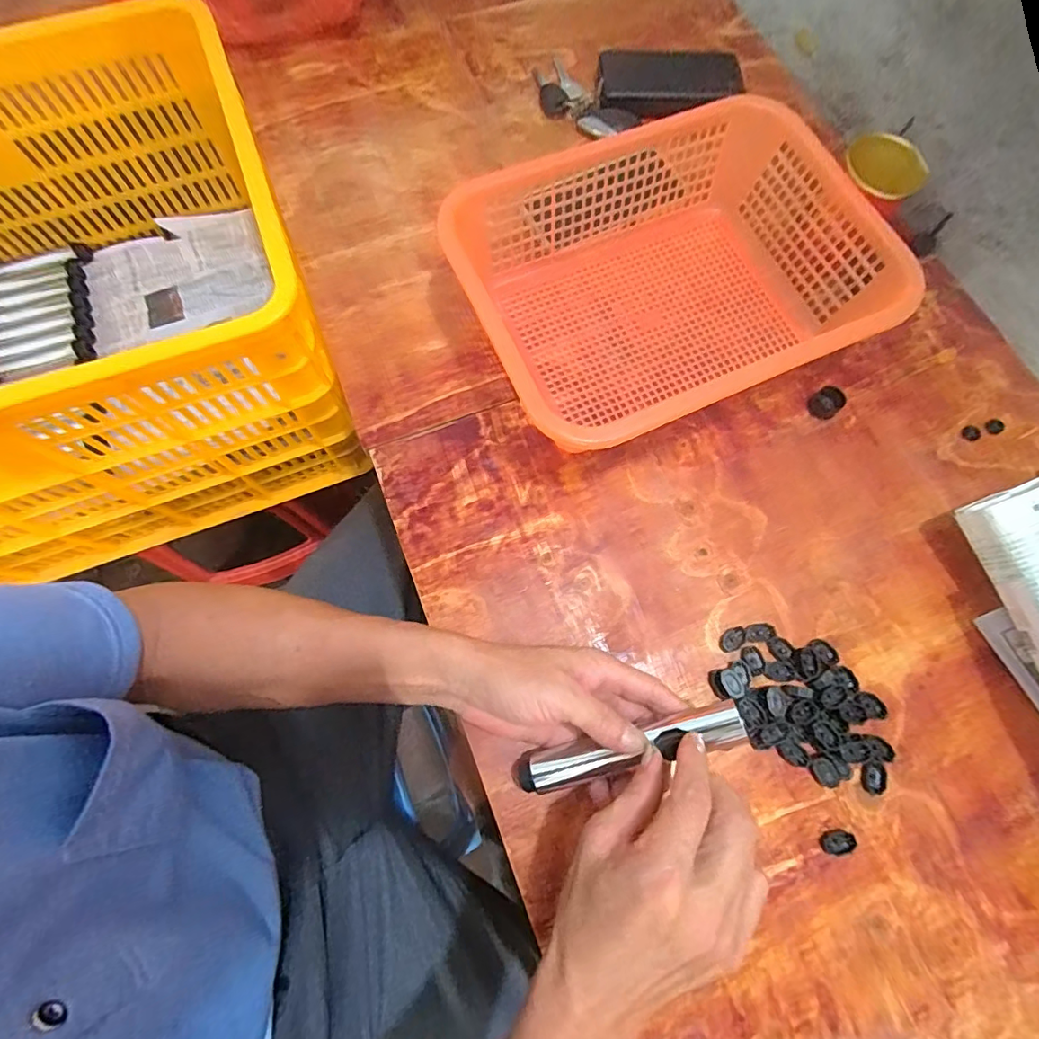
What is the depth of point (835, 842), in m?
0.350
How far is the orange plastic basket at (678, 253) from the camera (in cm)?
43.9
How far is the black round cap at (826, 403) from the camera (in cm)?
45.5
